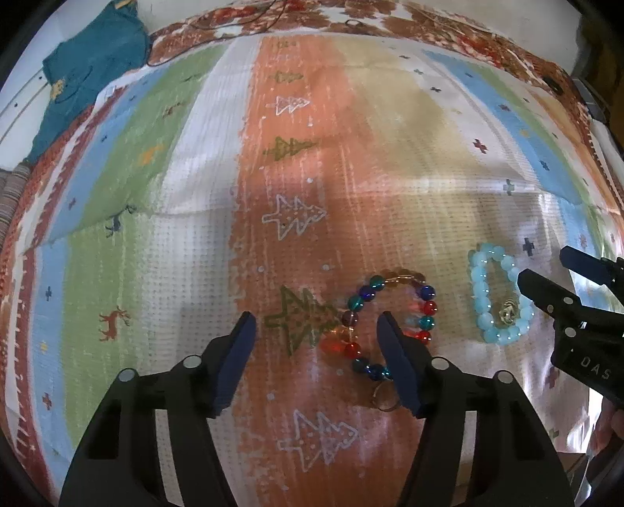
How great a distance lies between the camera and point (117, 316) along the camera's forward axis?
12.1cm

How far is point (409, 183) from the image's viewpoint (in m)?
0.163

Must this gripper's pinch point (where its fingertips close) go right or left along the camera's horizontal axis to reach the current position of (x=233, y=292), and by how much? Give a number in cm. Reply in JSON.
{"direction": "left", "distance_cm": 4.7}

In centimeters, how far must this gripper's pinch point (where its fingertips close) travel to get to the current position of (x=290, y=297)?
1.9

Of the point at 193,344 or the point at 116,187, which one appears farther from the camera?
the point at 116,187

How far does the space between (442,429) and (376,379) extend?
74 mm

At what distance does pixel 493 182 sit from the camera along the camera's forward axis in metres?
0.164

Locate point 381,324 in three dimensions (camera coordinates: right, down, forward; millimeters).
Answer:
(31, 32, 108)

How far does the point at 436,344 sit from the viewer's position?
0.123 metres

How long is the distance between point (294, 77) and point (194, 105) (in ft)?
0.395

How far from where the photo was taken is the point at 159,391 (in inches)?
2.33

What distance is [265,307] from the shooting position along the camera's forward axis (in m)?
0.130

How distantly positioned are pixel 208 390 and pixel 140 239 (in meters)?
0.133

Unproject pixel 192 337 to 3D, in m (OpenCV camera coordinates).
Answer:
(-0.071, 0.046, 0.119)

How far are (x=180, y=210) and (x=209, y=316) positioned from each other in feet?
0.267

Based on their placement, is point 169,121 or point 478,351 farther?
point 169,121

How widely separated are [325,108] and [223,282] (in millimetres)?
181

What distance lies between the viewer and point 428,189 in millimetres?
161

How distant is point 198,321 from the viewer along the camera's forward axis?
0.123m

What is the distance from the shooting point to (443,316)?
129mm

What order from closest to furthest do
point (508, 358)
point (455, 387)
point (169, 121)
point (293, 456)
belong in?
point (455, 387)
point (293, 456)
point (508, 358)
point (169, 121)

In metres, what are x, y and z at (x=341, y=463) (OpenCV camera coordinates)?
(0.014, 0.112, 0.094)

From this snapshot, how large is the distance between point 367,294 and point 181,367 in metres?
0.102

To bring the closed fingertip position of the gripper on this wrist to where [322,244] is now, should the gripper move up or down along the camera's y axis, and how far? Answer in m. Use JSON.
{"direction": "up", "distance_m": 0.043}

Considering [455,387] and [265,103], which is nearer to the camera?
[455,387]

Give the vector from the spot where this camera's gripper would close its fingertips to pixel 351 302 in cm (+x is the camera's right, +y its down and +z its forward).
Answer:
(2.0, -0.9, 0.2)

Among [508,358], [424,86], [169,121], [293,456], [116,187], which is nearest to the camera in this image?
[293,456]
